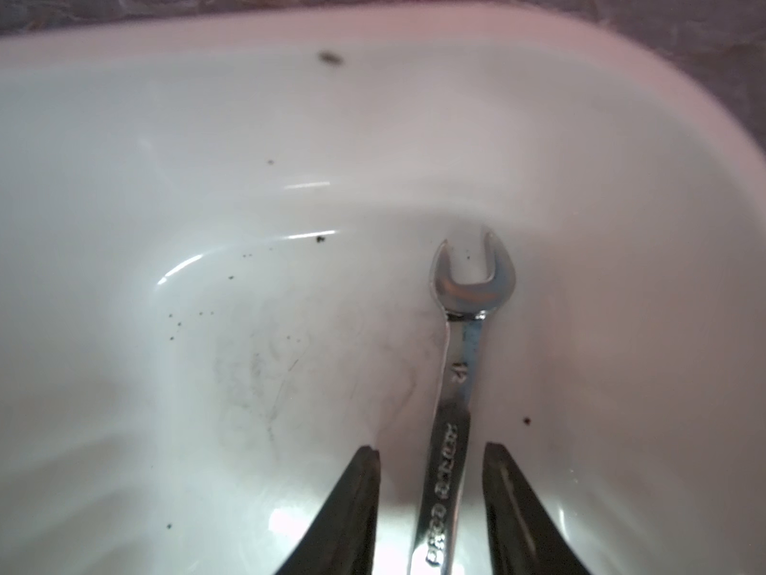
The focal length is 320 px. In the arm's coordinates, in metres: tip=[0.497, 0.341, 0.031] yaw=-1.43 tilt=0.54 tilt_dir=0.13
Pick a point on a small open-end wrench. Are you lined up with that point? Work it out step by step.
Small open-end wrench: pixel (469, 302)
Going straight down, the gripper lands at: (428, 454)
Error right in the picture ≈ 0.013 m
Error up in the picture ≈ 0.046 m
Picture right, in the arm's axes = (cos(yaw), sin(yaw)) = (cos(-1.43), sin(-1.43)) = (0.140, -0.990)
Picture up, in the arm's axes = (-sin(yaw), cos(yaw)) = (0.990, 0.140)
Move = error right · picture right + error up · picture up = 0.013 · (0.140, -0.990) + 0.046 · (0.990, 0.140) = (0.047, -0.006) m
Goal = tip + move = (0.497, 0.341) + (0.047, -0.006) = (0.544, 0.335) m
Distance to move = √(0.047² + (-0.006)²) = 0.047 m
Lined up (within 0.02 m)? 0.047 ≥ 0.02, so no
